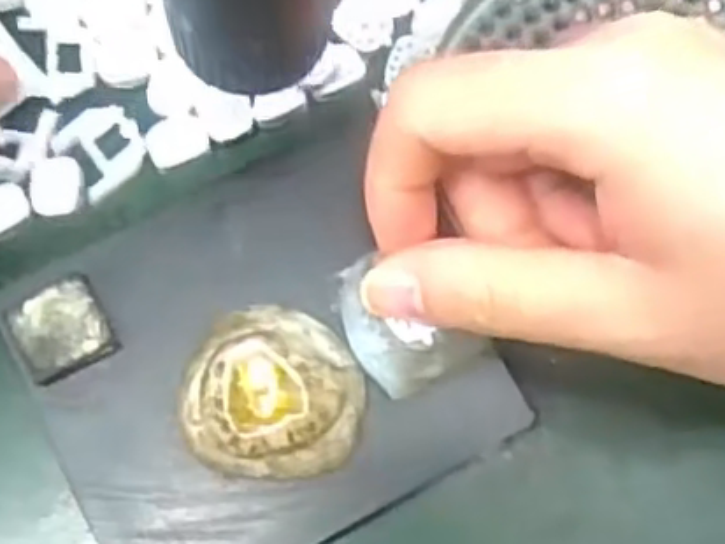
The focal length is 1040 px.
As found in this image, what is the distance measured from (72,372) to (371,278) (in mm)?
74

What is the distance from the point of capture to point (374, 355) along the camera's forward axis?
0.807ft

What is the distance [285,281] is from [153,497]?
60 millimetres

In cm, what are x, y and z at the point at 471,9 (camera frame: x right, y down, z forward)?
(3.0, -7.2, 28.5)

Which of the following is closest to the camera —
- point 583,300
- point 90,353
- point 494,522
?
point 583,300

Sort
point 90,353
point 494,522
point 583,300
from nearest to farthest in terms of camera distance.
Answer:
point 583,300 < point 90,353 < point 494,522

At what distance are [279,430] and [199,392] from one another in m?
0.022

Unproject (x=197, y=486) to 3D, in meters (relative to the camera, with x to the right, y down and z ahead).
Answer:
(-0.039, 0.050, 0.243)

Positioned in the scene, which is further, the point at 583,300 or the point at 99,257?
the point at 99,257

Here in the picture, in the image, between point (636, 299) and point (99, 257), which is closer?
point (636, 299)

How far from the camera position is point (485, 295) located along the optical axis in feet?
0.729

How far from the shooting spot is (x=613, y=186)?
0.202 metres

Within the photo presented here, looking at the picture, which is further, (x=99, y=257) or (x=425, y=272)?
(x=99, y=257)

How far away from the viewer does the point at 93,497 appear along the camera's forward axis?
0.795ft

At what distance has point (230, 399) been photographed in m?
0.237

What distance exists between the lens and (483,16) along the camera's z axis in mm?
283

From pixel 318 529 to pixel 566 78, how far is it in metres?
0.116

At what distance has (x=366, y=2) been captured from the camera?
287 millimetres

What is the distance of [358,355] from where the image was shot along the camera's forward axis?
0.810 ft

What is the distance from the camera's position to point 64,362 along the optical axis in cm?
24.0

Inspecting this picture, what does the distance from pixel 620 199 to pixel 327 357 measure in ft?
0.260

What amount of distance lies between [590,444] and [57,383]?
0.134 meters

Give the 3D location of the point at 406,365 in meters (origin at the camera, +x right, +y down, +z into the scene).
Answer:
(0.010, 0.022, 0.244)
